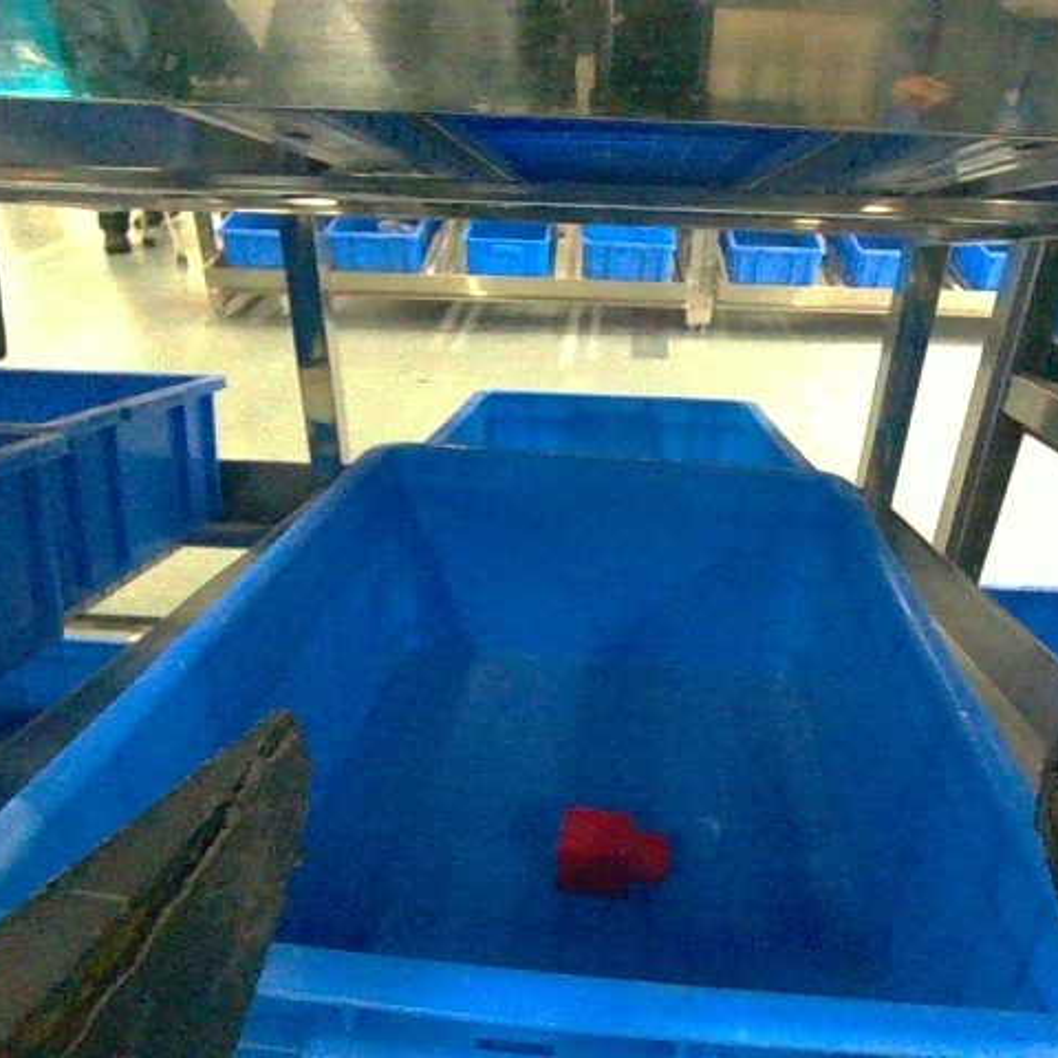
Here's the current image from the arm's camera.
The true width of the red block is 0.044 metres.
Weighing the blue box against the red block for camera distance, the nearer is the red block.
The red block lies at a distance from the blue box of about 0.218 metres.
